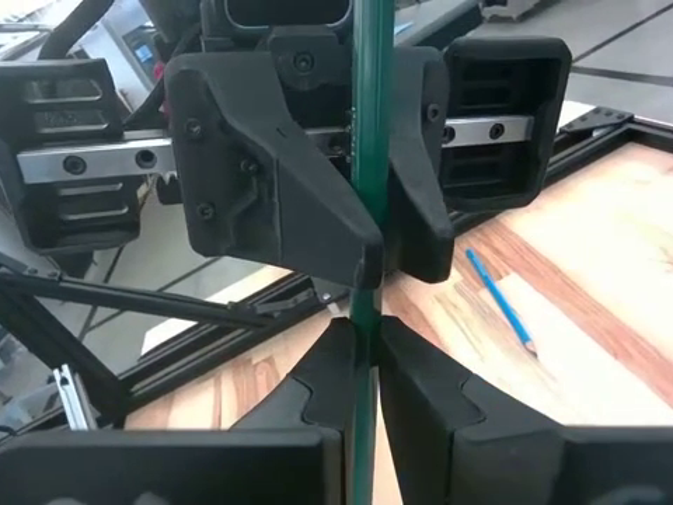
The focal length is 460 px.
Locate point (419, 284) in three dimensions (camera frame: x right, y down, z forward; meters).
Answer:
(0.095, 0.036, 0.528)

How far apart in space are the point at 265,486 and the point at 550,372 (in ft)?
1.267

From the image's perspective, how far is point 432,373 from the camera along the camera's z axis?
0.076 meters

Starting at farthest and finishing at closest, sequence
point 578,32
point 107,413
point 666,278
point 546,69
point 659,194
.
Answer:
point 578,32 → point 107,413 → point 659,194 → point 666,278 → point 546,69

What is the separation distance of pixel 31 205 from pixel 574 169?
58.7cm

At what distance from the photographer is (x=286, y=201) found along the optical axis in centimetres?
10.5

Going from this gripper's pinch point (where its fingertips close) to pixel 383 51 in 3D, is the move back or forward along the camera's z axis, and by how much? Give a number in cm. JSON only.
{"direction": "back", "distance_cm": 2.5}

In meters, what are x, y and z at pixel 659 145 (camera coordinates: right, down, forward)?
(0.368, -0.122, 0.529)

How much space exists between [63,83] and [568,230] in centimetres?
48.6

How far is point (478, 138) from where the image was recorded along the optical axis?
165 mm

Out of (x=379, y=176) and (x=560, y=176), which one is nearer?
(x=379, y=176)

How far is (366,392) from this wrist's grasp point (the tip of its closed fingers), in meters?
0.014

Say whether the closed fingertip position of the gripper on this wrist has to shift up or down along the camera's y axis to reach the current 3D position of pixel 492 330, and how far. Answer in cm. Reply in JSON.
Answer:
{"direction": "down", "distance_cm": 5.3}

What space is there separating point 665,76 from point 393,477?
282.1 centimetres

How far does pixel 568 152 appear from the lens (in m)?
0.578

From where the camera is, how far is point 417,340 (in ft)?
0.298

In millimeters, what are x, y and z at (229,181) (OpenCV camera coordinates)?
(-30, -20, 128)

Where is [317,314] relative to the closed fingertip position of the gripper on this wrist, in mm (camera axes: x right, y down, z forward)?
(-31, 58, 455)

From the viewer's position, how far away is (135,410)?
573 mm

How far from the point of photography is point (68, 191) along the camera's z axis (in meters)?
0.141

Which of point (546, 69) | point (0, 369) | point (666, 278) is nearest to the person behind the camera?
point (546, 69)

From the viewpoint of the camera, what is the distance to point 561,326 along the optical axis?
40.1 cm

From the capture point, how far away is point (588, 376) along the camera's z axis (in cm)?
35.4

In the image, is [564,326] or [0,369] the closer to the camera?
[564,326]

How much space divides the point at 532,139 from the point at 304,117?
87 millimetres

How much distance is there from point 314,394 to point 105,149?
10.8cm

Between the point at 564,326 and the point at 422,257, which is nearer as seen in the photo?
the point at 422,257
